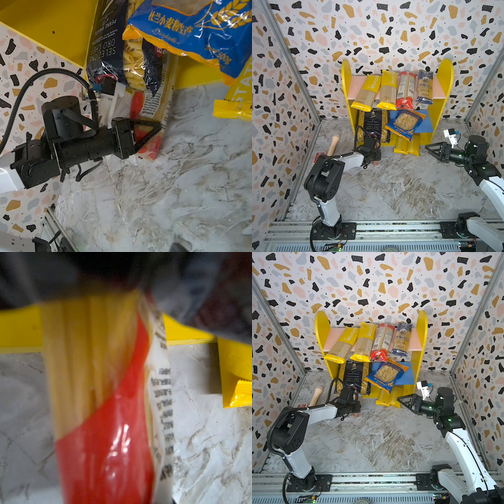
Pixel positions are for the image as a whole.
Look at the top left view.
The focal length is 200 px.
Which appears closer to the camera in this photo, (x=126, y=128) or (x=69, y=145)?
(x=69, y=145)

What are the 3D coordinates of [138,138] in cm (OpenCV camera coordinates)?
(2.0, 2.4, 42.2)

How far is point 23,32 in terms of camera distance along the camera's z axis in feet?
1.294

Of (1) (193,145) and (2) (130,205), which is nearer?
(1) (193,145)

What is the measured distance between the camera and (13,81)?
28.11 inches

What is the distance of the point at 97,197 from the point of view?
0.573 m

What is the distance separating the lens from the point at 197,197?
0.378 metres

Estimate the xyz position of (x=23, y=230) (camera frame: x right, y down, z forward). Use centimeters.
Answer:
(-42.8, 41.8, 74.5)

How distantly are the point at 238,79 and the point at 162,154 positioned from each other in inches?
7.09

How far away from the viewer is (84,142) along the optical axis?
37.0cm

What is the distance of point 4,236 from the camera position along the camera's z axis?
40.8 centimetres

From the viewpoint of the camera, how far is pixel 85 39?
0.484 meters

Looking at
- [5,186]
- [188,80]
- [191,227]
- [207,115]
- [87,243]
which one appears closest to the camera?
[5,186]

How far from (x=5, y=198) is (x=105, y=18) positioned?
70.3 centimetres

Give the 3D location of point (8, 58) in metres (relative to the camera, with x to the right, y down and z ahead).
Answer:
(-0.450, -0.249, 0.698)

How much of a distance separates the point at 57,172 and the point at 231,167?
278 millimetres

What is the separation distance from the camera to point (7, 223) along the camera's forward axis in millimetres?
706

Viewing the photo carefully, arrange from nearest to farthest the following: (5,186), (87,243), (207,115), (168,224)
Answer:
(5,186), (168,224), (207,115), (87,243)

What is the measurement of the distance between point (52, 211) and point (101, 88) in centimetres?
59.9

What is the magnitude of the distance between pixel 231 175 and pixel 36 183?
31.5 centimetres

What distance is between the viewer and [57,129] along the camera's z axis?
0.328 metres

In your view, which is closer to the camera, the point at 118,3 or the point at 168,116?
the point at 118,3

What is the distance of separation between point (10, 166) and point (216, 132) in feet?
1.181
